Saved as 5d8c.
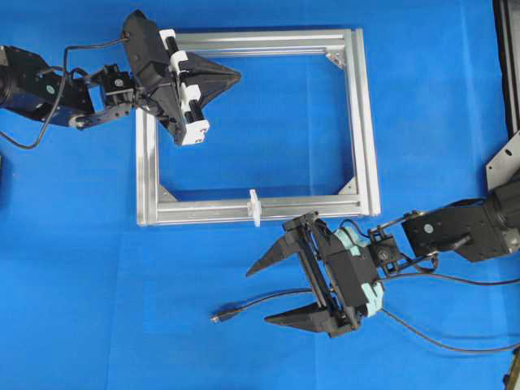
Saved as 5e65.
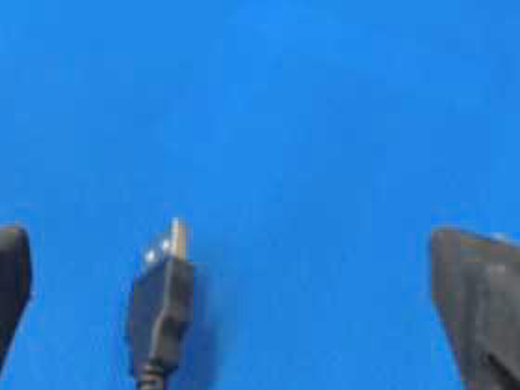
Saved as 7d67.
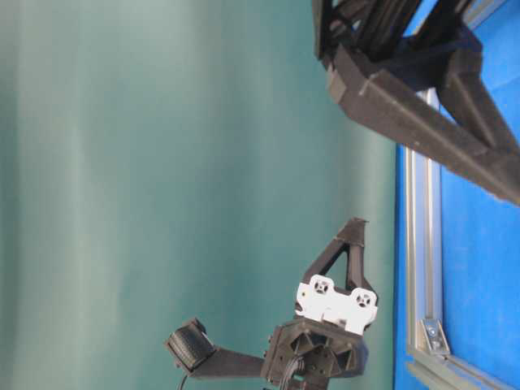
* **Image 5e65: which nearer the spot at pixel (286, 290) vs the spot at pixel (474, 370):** The spot at pixel (474, 370)
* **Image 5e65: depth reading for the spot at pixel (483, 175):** 32.1 centimetres
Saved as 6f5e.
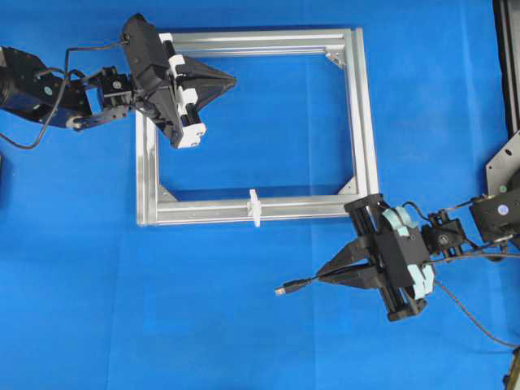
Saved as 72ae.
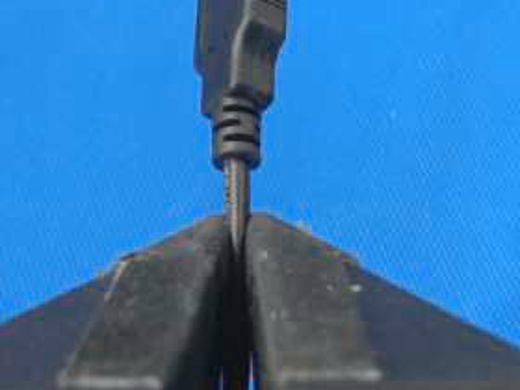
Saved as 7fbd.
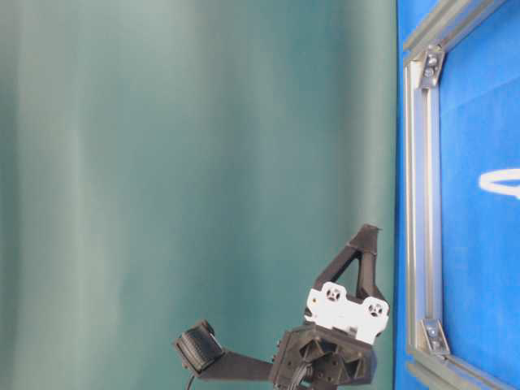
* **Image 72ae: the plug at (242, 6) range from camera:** 15.0 centimetres
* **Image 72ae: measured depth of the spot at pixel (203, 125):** 28.8 centimetres
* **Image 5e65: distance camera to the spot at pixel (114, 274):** 29.0 centimetres
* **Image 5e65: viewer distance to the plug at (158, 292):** 26.9 centimetres
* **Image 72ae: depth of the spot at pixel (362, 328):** 10.4 centimetres
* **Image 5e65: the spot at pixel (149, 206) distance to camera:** 30.4 centimetres
